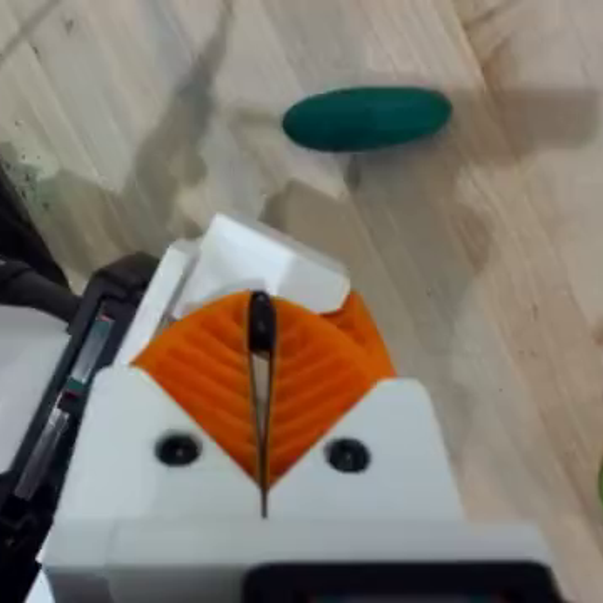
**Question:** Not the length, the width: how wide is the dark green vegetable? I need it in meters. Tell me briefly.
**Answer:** 0.035m wide.

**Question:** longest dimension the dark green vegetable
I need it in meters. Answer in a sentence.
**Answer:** It's 0.092m long.

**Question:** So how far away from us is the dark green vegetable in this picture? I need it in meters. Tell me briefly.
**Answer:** Approximately 0.339m.

